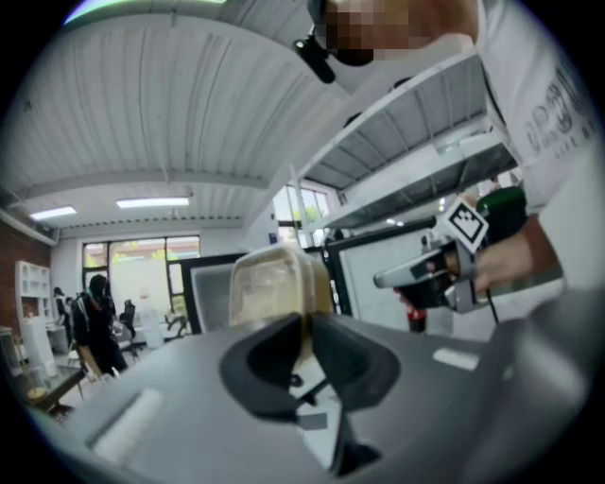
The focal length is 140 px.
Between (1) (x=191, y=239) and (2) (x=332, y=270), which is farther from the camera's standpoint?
(1) (x=191, y=239)

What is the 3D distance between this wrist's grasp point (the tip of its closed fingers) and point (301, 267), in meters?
0.04

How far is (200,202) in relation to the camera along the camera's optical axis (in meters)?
2.62

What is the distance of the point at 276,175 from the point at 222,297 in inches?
95.39

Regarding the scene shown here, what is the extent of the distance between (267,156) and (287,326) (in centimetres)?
241.5

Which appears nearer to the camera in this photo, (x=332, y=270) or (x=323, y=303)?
(x=323, y=303)

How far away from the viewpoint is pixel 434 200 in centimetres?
76.9

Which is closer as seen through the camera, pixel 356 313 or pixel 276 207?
pixel 356 313

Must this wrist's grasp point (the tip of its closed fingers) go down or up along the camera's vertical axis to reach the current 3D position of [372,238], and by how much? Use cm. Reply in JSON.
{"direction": "up", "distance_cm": 6.7}

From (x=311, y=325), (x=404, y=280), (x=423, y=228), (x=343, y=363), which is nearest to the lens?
(x=343, y=363)

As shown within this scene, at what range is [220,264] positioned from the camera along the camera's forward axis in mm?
292

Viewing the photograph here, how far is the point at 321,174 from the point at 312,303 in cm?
112.5

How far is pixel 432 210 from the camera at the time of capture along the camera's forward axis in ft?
2.70

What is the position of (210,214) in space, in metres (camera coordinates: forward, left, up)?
(3.211, 2.369, 0.730)

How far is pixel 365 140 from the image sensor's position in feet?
2.45

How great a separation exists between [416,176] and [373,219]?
70.2cm

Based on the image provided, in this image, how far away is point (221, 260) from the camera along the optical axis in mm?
294

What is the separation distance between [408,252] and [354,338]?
46.8 centimetres

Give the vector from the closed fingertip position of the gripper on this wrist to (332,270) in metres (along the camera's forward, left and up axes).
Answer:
(0.337, -0.084, -0.037)

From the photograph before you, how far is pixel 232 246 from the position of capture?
3656 millimetres

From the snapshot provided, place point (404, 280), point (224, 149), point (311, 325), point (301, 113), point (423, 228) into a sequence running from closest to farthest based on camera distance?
point (311, 325), point (404, 280), point (423, 228), point (301, 113), point (224, 149)

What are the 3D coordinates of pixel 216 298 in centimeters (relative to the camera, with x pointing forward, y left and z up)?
(27.5, 19.3, -12.3)

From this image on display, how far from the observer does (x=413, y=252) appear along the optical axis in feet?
1.32

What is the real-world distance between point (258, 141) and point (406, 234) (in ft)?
6.79

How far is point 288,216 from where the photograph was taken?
4967mm

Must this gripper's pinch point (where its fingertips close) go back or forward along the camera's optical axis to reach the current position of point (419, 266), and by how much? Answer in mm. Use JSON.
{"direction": "forward", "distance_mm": 49}

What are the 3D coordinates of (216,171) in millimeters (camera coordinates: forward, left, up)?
(1954, 1398, 1151)
